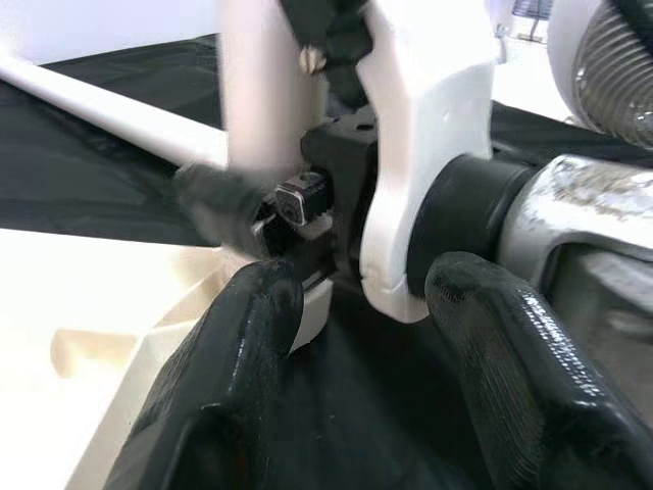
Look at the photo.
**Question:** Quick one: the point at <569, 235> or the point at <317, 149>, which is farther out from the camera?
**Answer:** point at <317, 149>

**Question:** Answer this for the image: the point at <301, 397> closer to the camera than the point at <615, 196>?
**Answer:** Nope

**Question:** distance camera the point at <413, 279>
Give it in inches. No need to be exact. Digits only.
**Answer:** 5

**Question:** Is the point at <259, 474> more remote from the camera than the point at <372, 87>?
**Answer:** Nope

